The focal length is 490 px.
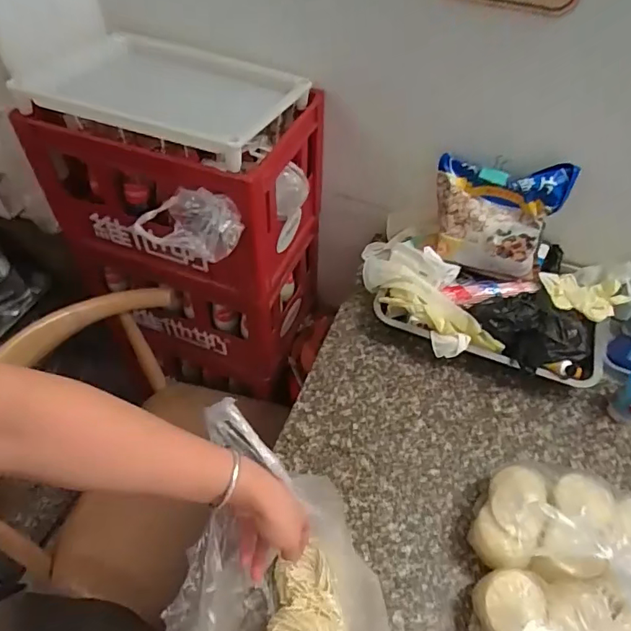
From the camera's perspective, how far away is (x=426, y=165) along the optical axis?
1.08m

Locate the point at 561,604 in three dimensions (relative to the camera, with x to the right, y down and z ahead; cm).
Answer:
(25.3, 29.8, 50.6)

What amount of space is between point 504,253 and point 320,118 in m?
0.38

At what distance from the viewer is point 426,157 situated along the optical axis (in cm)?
105.8

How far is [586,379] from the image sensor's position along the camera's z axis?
725 millimetres

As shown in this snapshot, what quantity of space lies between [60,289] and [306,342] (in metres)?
0.58

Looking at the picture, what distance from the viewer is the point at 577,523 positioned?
55.1 cm

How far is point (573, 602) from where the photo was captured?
50.3 centimetres

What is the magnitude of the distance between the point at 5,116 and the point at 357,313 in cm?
65.5

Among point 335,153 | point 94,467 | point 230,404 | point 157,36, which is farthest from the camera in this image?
point 335,153

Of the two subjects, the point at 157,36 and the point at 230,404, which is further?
the point at 157,36

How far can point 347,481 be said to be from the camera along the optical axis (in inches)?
26.04

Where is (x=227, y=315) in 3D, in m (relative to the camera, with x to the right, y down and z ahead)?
(-0.173, -0.001, 0.963)

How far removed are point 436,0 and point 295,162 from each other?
300mm

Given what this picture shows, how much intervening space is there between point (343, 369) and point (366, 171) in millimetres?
535

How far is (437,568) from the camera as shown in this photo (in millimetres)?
596

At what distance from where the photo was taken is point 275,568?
0.57 metres

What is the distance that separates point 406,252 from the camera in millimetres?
809

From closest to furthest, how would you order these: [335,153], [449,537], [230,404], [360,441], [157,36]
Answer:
1. [230,404]
2. [449,537]
3. [360,441]
4. [157,36]
5. [335,153]

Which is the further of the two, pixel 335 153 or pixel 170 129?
pixel 335 153

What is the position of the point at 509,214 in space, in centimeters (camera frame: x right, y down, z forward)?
(30.7, -15.9, 77.6)

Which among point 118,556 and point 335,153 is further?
point 335,153

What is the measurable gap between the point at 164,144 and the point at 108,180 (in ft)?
0.46
